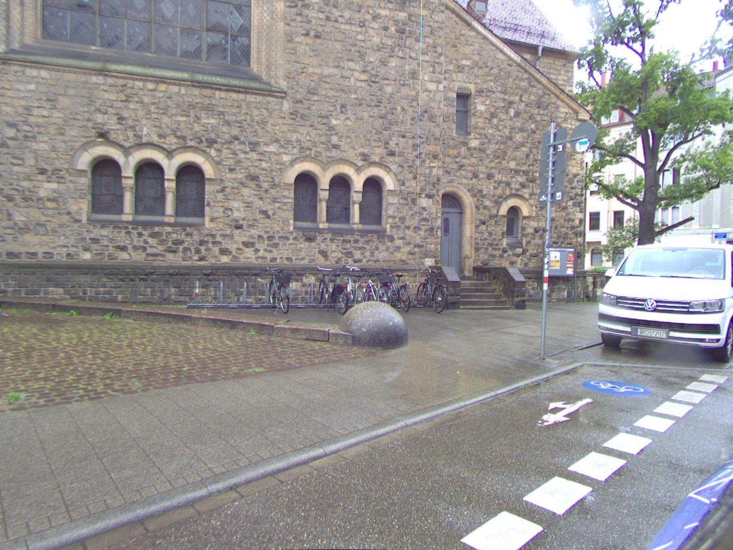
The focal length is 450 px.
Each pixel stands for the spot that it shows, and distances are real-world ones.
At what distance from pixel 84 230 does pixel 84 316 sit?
349 cm

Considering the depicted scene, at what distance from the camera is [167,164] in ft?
38.4

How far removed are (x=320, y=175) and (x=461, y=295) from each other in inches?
208

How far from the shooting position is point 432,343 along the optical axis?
26.7 ft

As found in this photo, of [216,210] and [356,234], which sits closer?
[216,210]

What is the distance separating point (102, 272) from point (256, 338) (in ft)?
19.0

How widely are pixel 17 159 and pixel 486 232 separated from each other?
14.0 meters

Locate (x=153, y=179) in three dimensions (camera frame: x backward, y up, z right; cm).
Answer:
(-1195, 249, -576)

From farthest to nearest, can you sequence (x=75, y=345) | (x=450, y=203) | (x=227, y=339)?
(x=450, y=203) > (x=227, y=339) > (x=75, y=345)

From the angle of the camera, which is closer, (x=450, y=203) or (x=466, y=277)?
(x=466, y=277)

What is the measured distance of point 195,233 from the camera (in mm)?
11970

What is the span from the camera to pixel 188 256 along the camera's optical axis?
1190 centimetres

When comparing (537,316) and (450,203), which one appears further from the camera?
(450,203)

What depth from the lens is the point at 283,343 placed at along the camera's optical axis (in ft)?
25.3

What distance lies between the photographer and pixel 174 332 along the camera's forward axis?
7772 mm

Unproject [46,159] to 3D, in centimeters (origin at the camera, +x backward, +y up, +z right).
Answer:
(-1071, 274, -787)

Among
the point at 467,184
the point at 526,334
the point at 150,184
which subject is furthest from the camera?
the point at 467,184

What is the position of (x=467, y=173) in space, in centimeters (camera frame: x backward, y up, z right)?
(-1589, 336, 346)

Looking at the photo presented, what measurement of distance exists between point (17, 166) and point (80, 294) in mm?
3341

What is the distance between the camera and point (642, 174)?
39596 mm

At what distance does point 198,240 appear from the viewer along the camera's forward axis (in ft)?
39.4

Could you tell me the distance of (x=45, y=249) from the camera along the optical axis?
424 inches

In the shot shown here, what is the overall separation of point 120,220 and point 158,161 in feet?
5.87
